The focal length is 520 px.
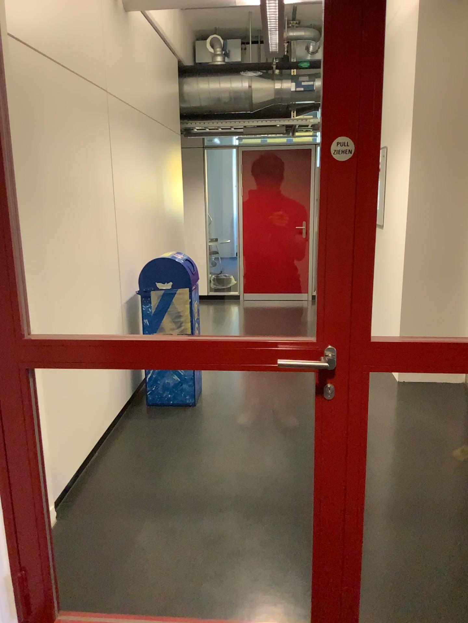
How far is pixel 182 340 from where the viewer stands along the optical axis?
4.96ft

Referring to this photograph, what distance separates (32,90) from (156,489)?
2.01 meters

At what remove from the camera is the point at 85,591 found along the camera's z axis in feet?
6.56

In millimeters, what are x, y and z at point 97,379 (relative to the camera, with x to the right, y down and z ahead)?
(-843, 430, 3178)

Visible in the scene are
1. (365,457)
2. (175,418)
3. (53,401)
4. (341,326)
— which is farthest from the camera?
(175,418)

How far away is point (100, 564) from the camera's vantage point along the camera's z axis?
7.06 ft

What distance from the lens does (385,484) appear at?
8.98ft

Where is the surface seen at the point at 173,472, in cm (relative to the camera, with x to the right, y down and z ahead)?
(-34, 90, 288)

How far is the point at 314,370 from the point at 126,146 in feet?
9.19

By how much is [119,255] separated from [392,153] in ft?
7.84

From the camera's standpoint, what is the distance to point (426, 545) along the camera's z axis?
88.7 inches

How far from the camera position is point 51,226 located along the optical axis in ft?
8.11

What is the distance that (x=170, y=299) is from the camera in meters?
3.64

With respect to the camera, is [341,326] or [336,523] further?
[336,523]

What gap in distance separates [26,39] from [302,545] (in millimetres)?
2494

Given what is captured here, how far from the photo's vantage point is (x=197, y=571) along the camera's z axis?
6.94 feet

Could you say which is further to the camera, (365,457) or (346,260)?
(365,457)

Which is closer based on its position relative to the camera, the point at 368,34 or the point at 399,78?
the point at 368,34

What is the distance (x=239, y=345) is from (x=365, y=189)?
550 mm

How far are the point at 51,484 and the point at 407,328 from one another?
117 inches

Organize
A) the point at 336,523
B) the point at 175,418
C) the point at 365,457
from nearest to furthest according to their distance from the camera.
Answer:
the point at 336,523, the point at 365,457, the point at 175,418

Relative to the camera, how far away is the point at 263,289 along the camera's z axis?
126 inches

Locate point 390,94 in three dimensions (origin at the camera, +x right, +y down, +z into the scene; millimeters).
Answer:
(1260, -1748, 4211)
